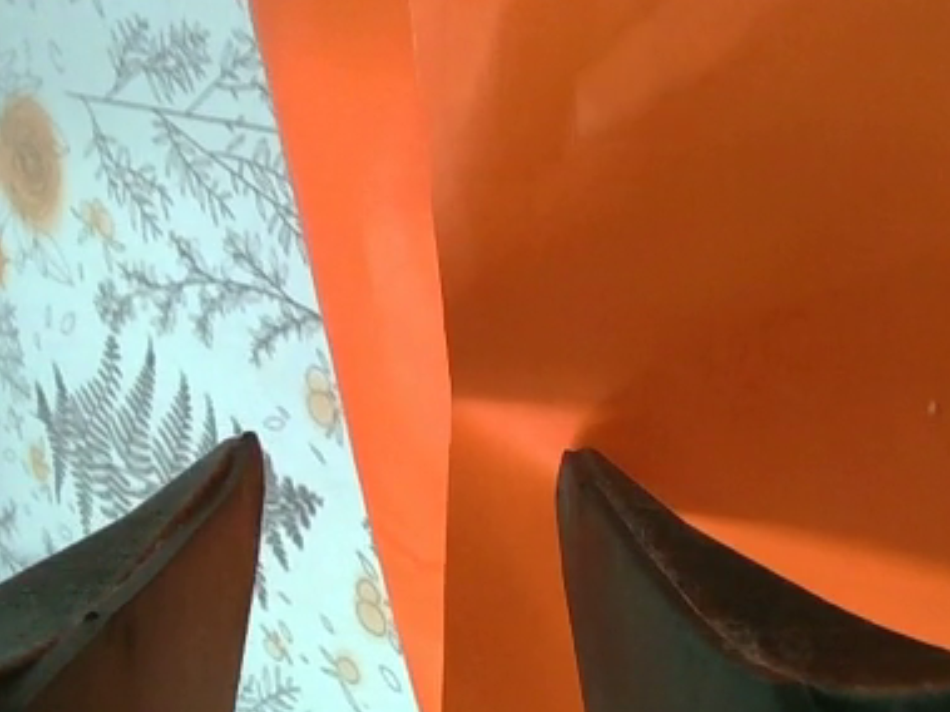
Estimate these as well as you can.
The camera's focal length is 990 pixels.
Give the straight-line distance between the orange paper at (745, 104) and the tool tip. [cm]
7.0 centimeters

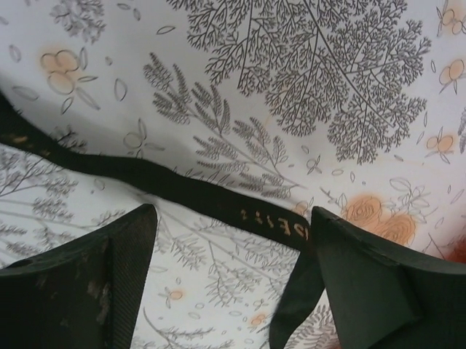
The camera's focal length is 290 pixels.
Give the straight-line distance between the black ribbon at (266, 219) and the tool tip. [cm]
3.4 centimeters

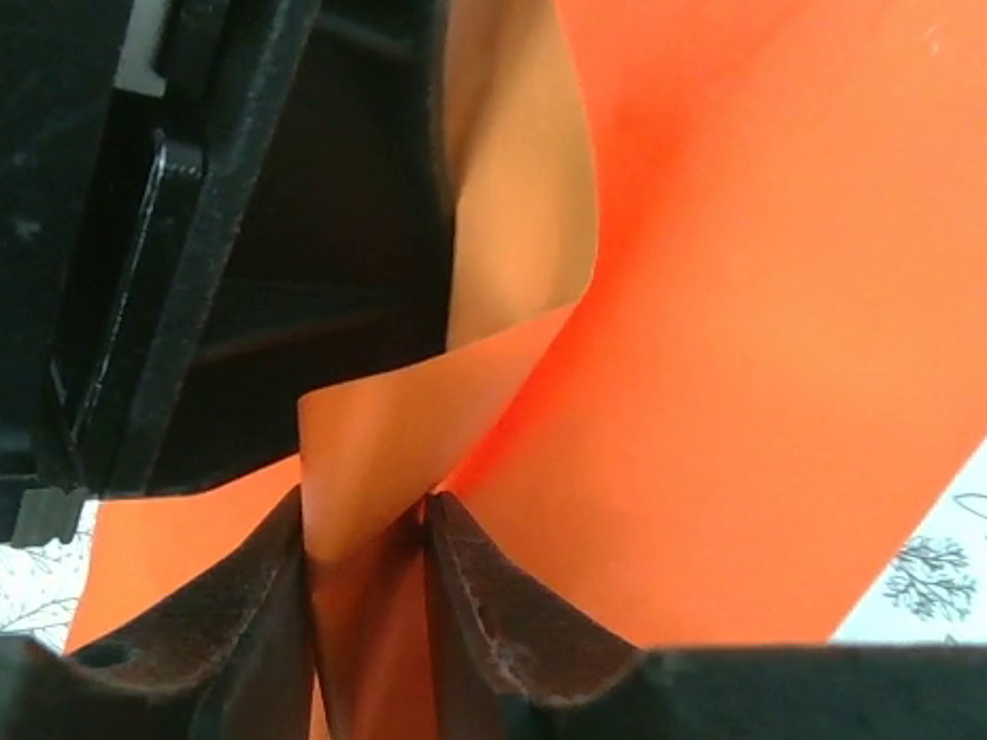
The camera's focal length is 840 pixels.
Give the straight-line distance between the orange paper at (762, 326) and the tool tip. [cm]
8.1 centimeters

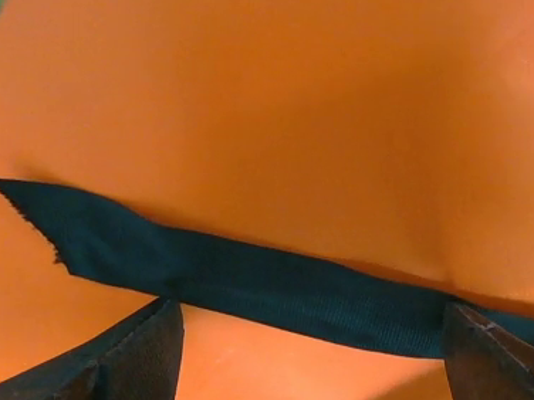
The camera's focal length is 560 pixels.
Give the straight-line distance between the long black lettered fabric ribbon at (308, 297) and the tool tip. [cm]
0.9 centimeters

